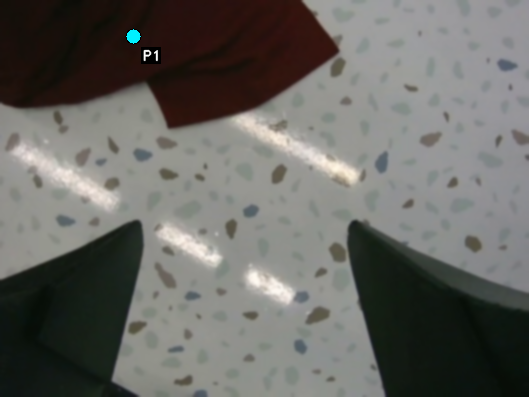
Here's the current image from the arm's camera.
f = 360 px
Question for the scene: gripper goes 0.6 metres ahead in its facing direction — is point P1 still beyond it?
no

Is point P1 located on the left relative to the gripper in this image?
yes

